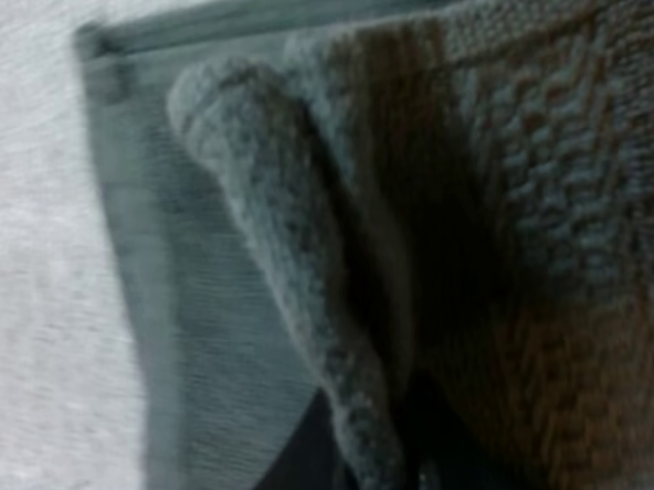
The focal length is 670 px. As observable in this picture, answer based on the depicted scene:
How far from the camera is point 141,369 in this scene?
0.18 metres

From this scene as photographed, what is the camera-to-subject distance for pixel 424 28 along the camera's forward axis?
0.11 m

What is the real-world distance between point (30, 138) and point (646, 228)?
0.520 feet

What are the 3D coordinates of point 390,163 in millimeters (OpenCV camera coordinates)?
(10, -13, 110)

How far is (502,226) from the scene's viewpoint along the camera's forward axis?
10.7cm

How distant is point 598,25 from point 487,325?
1.93 inches

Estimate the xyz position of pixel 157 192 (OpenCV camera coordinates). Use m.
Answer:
(-0.040, -0.012, 0.161)

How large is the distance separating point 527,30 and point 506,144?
17mm

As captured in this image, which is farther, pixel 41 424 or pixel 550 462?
pixel 41 424

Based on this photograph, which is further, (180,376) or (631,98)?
(180,376)

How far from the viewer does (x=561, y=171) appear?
0.338 feet

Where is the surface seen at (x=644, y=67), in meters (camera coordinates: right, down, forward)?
(0.048, -0.027, 0.101)

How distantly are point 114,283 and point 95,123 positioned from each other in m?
0.04

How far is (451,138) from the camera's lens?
0.11m

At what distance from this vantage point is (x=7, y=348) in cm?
22.5

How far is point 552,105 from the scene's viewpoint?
10.3cm

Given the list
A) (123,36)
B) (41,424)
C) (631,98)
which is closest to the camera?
(631,98)

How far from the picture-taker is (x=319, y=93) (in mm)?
106

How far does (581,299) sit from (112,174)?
0.11 metres

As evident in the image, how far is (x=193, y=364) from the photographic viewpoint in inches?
6.42

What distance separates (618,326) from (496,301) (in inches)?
0.74

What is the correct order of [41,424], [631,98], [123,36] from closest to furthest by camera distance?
[631,98] < [123,36] < [41,424]

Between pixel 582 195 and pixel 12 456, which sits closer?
pixel 582 195
